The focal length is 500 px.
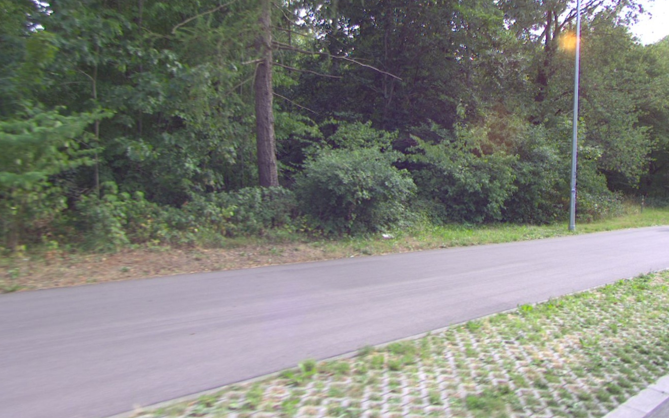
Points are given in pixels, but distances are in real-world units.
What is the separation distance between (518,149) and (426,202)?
4.47 metres

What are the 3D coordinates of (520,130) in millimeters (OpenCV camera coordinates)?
(6596, -2664, 17381)

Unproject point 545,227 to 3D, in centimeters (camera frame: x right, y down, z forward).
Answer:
(666, 55, 1562)

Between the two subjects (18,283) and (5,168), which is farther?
(5,168)

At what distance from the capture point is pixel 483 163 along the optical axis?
15.1 m

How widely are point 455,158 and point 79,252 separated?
432 inches

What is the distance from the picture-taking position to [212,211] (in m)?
9.76

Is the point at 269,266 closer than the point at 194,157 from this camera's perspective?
Yes

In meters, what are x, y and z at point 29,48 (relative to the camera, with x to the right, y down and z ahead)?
(-4.61, -2.35, 7.65)

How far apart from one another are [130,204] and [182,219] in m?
0.92

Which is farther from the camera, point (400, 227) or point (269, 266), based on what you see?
point (400, 227)

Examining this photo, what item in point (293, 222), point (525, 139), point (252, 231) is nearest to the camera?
point (252, 231)

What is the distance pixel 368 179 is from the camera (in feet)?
35.6

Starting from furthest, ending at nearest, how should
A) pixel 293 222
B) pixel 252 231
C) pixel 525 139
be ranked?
pixel 525 139, pixel 293 222, pixel 252 231

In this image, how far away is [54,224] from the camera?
854 centimetres

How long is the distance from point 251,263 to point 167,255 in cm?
134

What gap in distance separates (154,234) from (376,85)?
12.4 meters

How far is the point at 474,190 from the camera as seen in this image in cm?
1489

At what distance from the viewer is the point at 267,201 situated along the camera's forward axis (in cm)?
1103

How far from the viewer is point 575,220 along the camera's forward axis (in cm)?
1568

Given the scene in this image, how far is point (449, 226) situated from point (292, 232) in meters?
5.24

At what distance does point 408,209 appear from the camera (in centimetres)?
1486

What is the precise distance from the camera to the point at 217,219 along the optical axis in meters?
9.92
